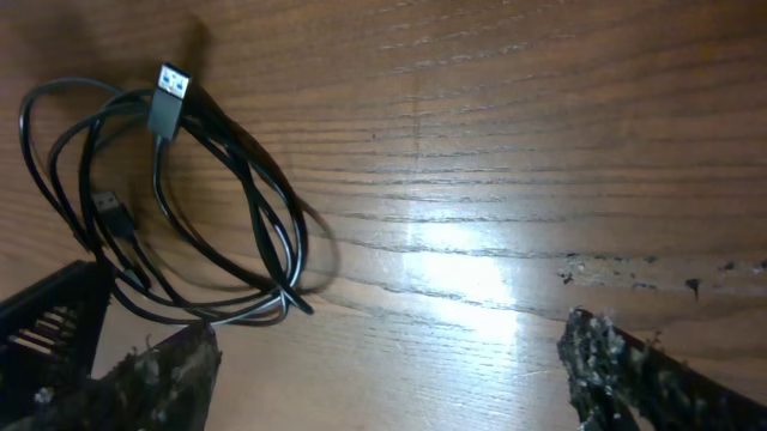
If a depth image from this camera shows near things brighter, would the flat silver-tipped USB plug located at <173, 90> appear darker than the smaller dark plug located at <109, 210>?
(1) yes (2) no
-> 2
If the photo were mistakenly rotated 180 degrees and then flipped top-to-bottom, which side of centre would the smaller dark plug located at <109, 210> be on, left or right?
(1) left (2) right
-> 2
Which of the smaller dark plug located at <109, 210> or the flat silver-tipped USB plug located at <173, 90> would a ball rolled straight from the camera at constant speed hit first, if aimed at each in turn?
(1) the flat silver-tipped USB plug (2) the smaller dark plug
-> 1
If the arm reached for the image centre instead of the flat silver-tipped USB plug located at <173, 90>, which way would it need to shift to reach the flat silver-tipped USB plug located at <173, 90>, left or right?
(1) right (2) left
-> 2
